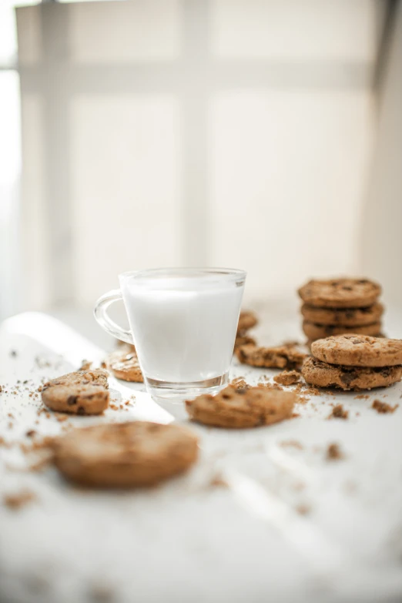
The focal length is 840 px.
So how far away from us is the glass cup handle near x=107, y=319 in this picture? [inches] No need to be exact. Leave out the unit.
22
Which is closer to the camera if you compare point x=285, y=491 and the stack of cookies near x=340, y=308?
point x=285, y=491
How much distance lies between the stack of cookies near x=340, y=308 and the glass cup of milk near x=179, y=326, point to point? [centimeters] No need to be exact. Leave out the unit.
19
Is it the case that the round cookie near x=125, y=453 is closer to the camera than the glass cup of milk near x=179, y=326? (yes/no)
yes
